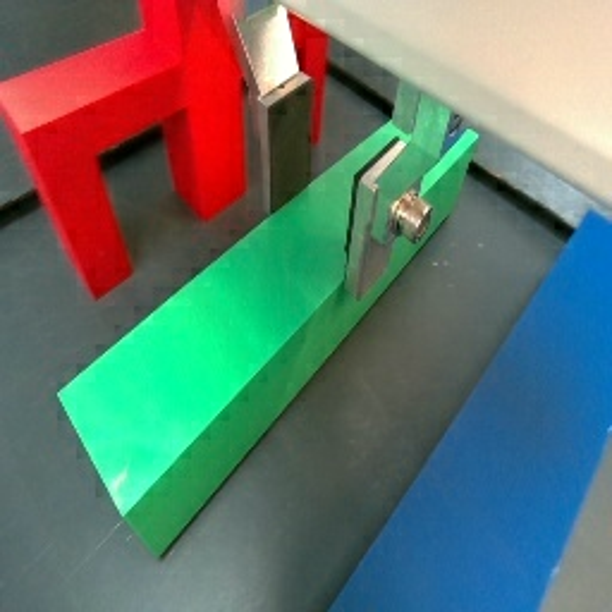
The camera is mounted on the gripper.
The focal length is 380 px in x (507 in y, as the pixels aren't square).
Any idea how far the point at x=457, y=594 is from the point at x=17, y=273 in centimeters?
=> 20.9 centimetres
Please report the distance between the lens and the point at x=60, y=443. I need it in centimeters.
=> 14.3 centimetres
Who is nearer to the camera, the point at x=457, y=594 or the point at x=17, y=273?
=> the point at x=457, y=594
